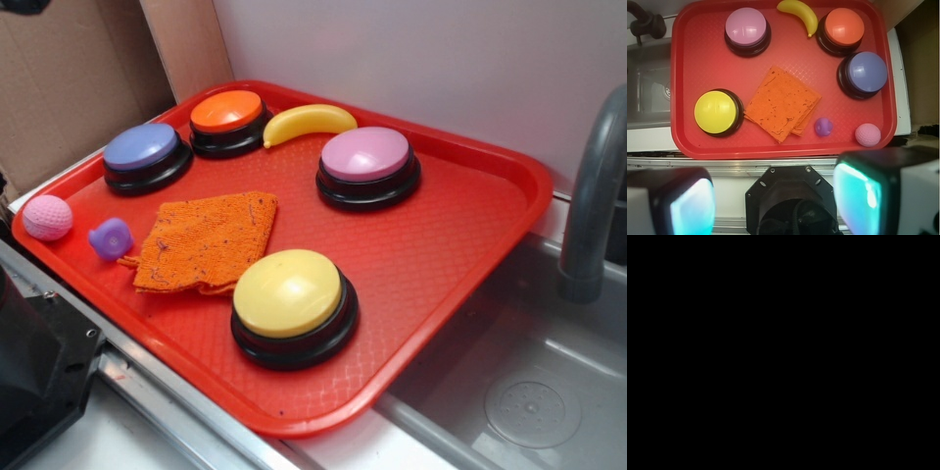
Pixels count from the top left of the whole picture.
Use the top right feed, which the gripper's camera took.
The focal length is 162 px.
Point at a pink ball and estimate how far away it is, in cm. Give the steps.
Location: (868, 134)
Edges: (867, 123), (867, 146)
Apparent span = 146 - 123 = 23 px
True span: about 3.9 cm
Distance = focal length * true span / apparent span = 162 * 3.9 / 23 = 27.5 cm
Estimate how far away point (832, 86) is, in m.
0.30
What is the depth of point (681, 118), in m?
0.28
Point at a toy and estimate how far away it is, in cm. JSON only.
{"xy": [824, 127], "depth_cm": 26.9}
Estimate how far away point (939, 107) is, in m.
0.26
